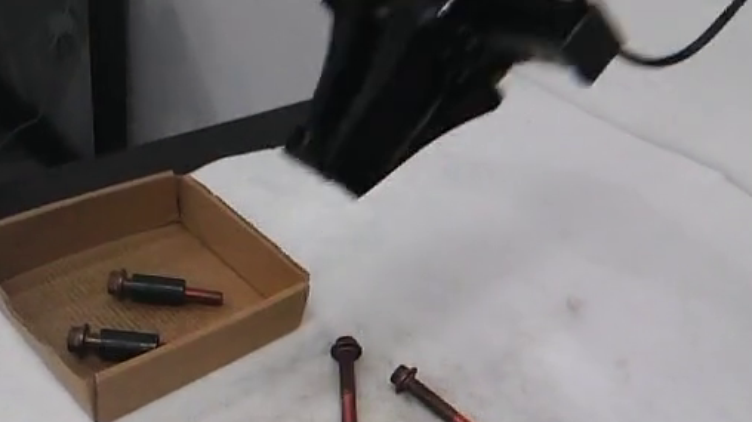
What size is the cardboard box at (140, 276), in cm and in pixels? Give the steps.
True size ~ 16.8 cm
Edge pixels: (22, 335), (247, 224)
Apparent size = sqrt((247 - 22)**2 + (335 - 224)**2) = 251 px
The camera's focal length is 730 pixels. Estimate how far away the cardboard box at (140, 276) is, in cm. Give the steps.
Depth = focal length * true size / apparent size = 730 * 16.8 / 251 = 48.9 cm
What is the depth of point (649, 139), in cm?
79.4
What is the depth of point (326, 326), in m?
0.507
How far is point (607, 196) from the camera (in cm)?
71.8
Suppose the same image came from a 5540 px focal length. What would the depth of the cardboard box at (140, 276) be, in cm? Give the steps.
Depth = focal length * true size / apparent size = 5540 * 16.8 / 251 = 370.8 cm
